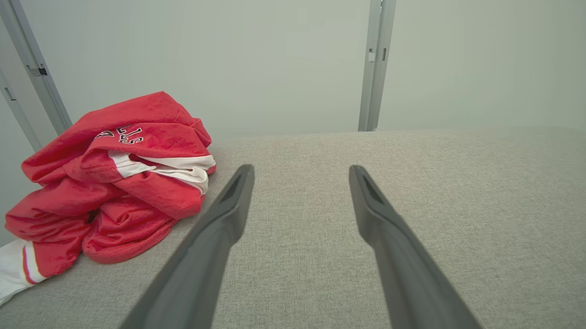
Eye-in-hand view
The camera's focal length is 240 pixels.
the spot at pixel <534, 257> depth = 21.5cm
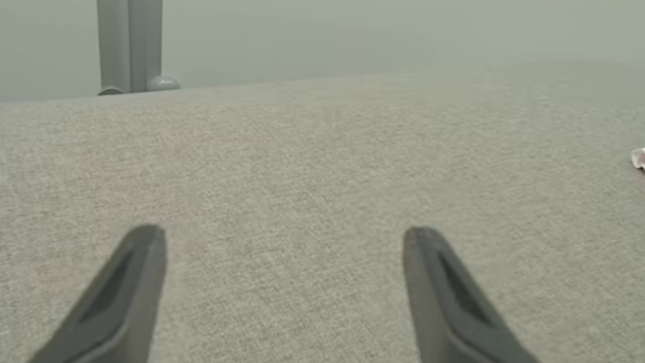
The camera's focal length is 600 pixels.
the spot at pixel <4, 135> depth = 26.7cm
